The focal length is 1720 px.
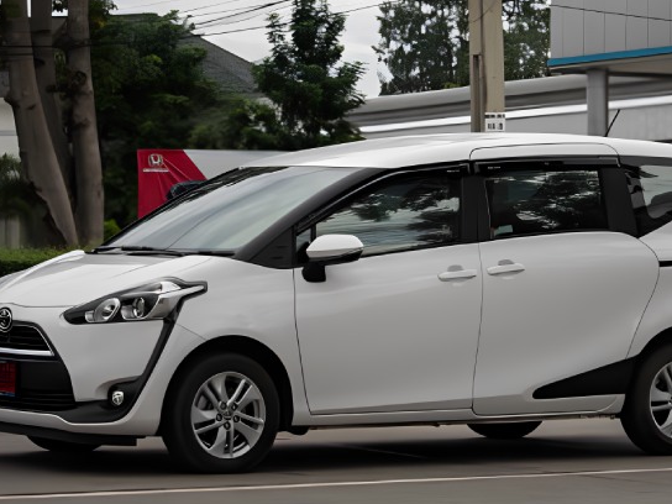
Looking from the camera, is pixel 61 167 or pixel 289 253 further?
pixel 61 167

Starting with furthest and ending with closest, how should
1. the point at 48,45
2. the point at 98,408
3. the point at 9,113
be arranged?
the point at 9,113 > the point at 48,45 > the point at 98,408

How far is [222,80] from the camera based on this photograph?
52.5 meters

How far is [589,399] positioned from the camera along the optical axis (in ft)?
34.8

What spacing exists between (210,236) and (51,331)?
3.97 feet

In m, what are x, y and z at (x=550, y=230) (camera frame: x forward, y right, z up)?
(10.64, 1.33, 0.13)

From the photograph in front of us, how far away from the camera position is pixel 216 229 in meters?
9.98

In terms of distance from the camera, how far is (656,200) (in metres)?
11.1

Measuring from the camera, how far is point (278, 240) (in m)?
9.67

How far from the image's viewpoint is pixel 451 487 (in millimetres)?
9199

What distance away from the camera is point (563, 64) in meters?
45.7

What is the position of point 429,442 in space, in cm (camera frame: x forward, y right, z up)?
(1191, 65, -132)

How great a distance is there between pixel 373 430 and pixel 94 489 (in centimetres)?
432

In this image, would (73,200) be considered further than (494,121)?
Yes

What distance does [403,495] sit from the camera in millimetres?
8805

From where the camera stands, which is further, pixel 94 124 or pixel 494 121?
pixel 94 124

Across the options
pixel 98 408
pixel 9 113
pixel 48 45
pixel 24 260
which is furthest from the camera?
pixel 9 113

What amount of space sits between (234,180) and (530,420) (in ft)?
7.75

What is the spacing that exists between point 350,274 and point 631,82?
173 ft

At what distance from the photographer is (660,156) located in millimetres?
11318

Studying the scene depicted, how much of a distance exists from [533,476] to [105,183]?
33935 mm

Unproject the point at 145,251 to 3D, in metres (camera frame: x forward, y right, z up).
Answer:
(10.04, -1.11, 0.00)

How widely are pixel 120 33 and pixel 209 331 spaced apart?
1357 inches
